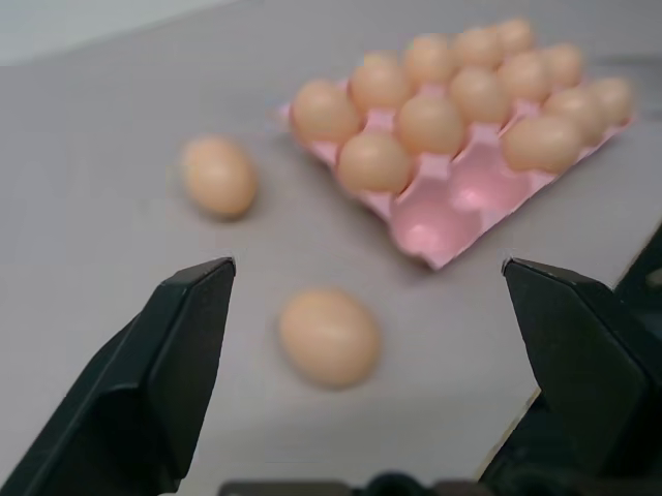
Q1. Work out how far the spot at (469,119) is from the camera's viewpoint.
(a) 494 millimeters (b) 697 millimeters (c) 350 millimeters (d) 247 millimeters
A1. d

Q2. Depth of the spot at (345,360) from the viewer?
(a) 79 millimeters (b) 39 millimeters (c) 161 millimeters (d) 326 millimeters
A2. c

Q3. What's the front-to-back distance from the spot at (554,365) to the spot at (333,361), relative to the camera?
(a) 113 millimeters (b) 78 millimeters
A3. b

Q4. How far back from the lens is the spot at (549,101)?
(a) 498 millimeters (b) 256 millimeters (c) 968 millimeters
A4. b

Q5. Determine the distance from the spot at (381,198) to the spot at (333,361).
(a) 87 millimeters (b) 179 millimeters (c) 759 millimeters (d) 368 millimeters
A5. a

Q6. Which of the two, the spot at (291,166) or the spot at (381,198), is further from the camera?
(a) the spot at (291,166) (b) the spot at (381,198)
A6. a

